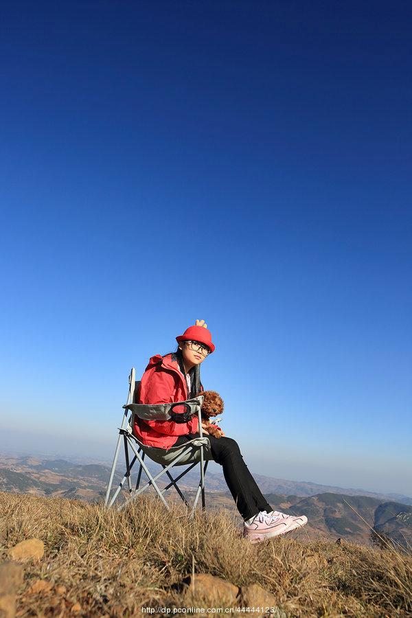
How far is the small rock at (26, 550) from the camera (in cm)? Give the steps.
Edge pixels: (8, 552), (44, 548)
Physical size ~ 25.6 cm
Size in pixels = sqrt((44 - 8)**2 + (552 - 548)**2) = 36 px
Focal length ~ 350 px
Depth = focal length * physical size / size in pixels = 350 * 25.6 / 36 = 248.9 cm
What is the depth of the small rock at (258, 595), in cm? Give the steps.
Edge pixels: (241, 598), (274, 598)
Physical size ~ 19.7 cm
Size in pixels = 274 - 241 = 33 px
Depth = focal length * physical size / size in pixels = 350 * 19.7 / 33 = 208.9 cm
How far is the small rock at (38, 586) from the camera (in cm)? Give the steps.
Edge pixels: (27, 590), (52, 586)
Physical size ~ 13.8 cm
Size in pixels = sqrt((52 - 27)**2 + (590 - 586)**2) = 25 px
Depth = focal length * physical size / size in pixels = 350 * 13.8 / 25 = 193.2 cm
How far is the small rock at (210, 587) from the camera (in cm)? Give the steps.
Edge pixels: (189, 582), (237, 599)
Physical size ~ 30.2 cm
Size in pixels = sqrt((237 - 189)**2 + (599 - 582)**2) = 51 px
Depth = focal length * physical size / size in pixels = 350 * 30.2 / 51 = 207.3 cm
